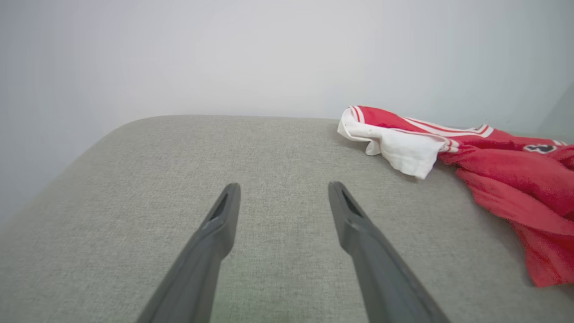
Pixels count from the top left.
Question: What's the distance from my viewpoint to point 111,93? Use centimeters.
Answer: Point 111,93 lies at roughly 51.7 cm from the camera.

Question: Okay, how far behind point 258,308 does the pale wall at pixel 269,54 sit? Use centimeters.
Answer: The extra depth of the pale wall at pixel 269,54 over point 258,308 is 31.7 cm.

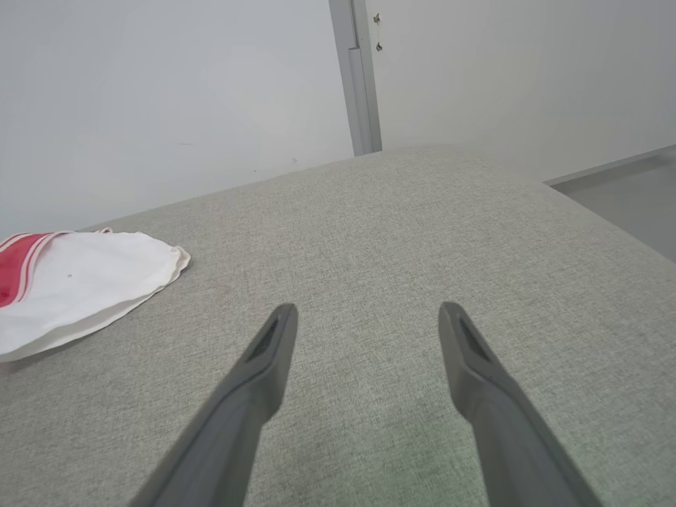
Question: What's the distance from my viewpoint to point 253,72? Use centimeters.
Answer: Point 253,72 lies at roughly 49.2 cm from the camera.

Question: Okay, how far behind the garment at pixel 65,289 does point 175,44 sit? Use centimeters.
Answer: The extra depth of point 175,44 over the garment at pixel 65,289 is 19.9 cm.

